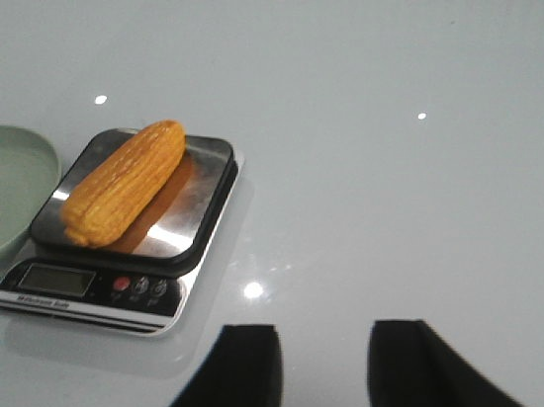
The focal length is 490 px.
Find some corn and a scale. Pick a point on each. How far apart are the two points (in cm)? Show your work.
Corn: at (102, 206), depth: about 34.4 cm
Scale: at (131, 285), depth: about 35.9 cm
Difference across the image: about 5.9 cm
Depth difference = 35.9 - 34.4 = 1.5 cm
Straight-line distance = sqrt(difference across the image^2 + depth difference^2) = sqrt(5.9^2 + 1.5^2) = 6.1 cm
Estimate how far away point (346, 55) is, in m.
0.595
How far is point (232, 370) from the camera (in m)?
0.094
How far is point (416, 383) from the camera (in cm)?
9.2
